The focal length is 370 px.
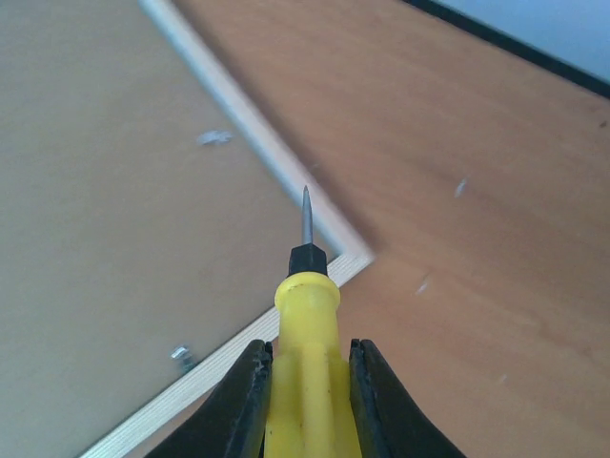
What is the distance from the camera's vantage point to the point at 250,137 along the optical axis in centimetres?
27.0

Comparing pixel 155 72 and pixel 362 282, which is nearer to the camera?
pixel 362 282

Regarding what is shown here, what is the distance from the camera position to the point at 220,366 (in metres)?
0.229

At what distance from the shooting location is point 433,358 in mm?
242

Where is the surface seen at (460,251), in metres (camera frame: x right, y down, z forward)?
(0.109, 0.017, 0.260)

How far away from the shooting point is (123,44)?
0.283 m

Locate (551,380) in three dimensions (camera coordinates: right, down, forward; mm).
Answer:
(163, 101, 243)

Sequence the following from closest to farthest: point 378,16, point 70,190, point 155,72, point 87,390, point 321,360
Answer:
point 321,360, point 87,390, point 70,190, point 155,72, point 378,16

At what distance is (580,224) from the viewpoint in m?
0.271

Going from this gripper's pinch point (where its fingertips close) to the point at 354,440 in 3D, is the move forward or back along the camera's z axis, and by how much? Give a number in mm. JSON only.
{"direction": "back", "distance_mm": 18}

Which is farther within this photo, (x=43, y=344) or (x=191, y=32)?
(x=191, y=32)

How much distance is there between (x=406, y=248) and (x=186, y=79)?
204 millimetres

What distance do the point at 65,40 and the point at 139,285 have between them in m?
0.199

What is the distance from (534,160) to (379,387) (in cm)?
27.8

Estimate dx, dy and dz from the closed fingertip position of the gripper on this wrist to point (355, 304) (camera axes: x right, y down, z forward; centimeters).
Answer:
(3.2, 1.9, 15.2)

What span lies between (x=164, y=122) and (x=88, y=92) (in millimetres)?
62

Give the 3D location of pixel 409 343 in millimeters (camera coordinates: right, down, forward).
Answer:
(68, 76, 243)

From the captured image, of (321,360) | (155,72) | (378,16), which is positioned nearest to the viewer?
(321,360)

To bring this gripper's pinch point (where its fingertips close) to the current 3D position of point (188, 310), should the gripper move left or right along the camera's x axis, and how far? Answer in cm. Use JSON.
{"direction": "left", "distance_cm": 7.7}

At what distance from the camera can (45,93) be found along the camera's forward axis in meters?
0.270

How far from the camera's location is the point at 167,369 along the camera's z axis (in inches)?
9.10

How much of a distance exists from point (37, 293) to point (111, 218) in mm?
65

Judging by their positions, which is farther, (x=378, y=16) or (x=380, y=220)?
(x=378, y=16)

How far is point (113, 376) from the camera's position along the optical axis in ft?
0.749

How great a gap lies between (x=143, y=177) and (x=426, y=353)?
0.739 feet

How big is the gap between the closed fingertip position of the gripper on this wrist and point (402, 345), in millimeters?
166

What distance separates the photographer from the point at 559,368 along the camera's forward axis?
0.246 metres
